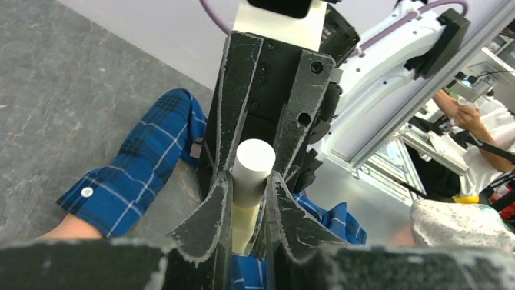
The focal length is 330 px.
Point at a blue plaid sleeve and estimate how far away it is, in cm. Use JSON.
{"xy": [109, 198], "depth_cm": 39.2}
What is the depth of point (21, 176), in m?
0.41
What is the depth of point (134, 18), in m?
0.78
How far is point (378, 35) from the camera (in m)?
0.40
